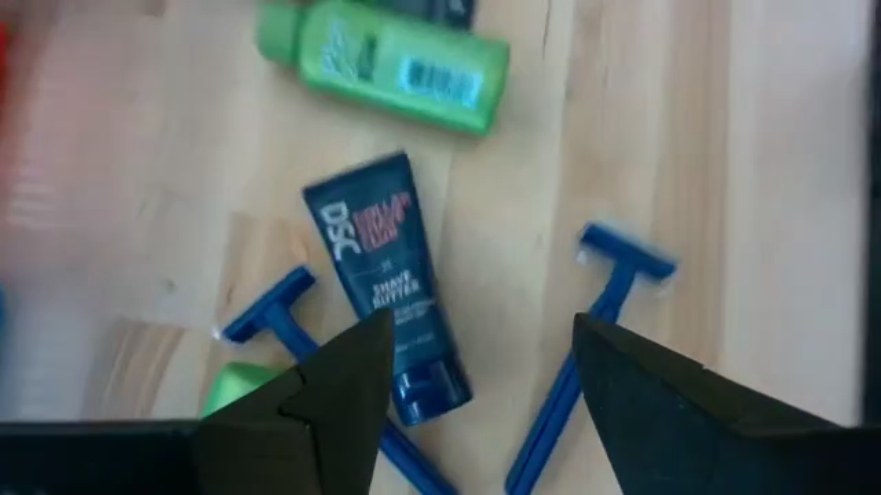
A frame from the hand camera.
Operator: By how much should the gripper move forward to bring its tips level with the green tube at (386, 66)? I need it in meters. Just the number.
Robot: 0.084
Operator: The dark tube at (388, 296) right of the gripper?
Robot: No
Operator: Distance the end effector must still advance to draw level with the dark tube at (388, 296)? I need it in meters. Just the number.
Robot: 0.058
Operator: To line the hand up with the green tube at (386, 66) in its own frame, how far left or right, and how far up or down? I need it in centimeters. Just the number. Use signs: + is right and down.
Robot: (-3.2, -6.4)
